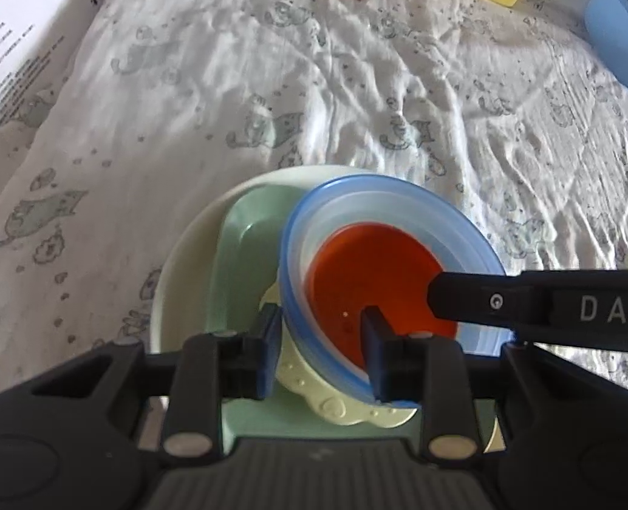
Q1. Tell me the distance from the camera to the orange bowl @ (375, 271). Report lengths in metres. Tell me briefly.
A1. From the lens, the orange bowl @ (375, 271) is about 0.173m away.

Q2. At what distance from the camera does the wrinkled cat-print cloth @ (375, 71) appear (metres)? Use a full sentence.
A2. Measured from the camera, the wrinkled cat-print cloth @ (375, 71) is 0.319m away.

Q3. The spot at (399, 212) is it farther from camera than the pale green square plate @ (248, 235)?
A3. no

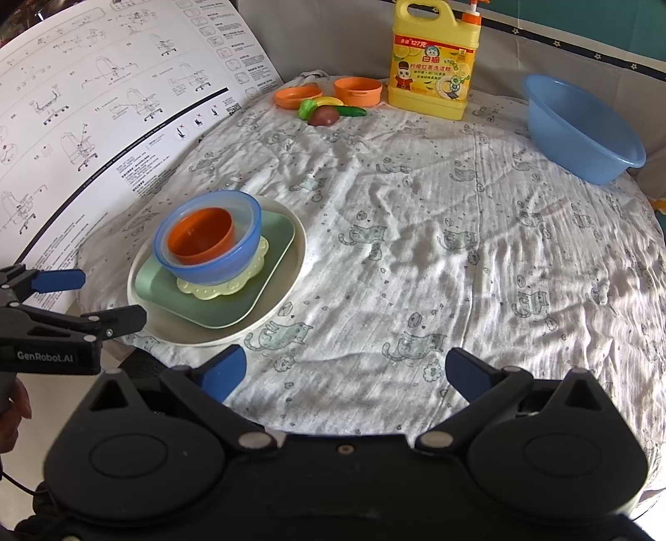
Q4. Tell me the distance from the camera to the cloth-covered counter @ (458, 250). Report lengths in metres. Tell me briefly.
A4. From the lens, the cloth-covered counter @ (458, 250) is about 0.301m away.

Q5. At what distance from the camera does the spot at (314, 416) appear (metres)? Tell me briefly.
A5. Measured from the camera, the spot at (314, 416) is 0.199m away.

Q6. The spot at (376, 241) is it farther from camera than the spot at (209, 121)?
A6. no

